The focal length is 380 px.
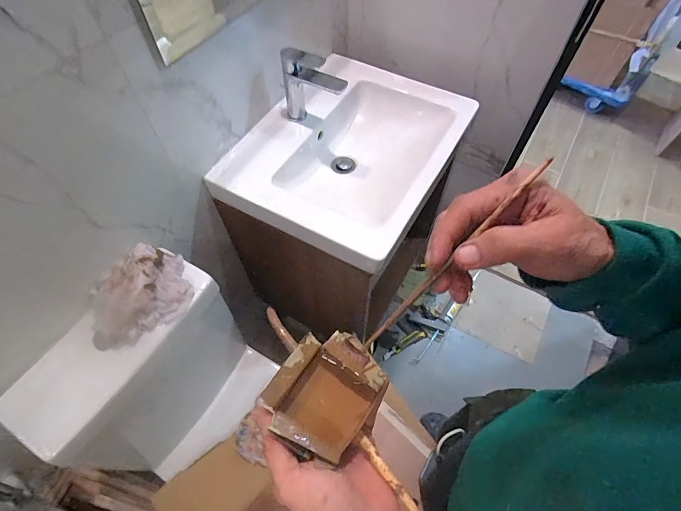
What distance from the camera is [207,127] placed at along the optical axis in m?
0.80

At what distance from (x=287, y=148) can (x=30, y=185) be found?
1.637 ft

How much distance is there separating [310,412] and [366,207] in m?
0.65

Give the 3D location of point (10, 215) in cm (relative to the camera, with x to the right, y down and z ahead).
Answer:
(-46.7, -5.6, 53.6)

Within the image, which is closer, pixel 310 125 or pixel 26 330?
pixel 26 330

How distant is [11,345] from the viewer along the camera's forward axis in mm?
614

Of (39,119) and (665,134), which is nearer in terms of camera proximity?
(39,119)

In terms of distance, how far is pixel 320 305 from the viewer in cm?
110.8

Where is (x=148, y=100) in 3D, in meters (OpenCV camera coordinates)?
(-0.327, -0.264, 0.645)

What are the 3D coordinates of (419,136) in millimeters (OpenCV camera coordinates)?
(202, -303, 967)

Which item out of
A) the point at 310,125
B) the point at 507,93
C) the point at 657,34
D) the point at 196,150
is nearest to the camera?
the point at 196,150

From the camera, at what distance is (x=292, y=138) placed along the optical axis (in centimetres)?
90.9

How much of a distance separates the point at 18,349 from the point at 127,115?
42.6 centimetres

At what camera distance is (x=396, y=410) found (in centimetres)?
87.2

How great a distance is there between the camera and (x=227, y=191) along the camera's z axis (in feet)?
2.71

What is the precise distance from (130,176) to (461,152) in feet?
3.17

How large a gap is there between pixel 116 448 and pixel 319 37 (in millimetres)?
1152

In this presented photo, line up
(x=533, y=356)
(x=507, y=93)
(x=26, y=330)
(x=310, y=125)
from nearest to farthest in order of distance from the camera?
(x=26, y=330) < (x=310, y=125) < (x=507, y=93) < (x=533, y=356)

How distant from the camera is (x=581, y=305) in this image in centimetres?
31.5

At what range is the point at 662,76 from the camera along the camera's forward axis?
82.61 inches

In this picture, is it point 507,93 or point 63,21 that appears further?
point 507,93

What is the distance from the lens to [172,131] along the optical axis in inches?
28.56

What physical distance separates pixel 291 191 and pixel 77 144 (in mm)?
399
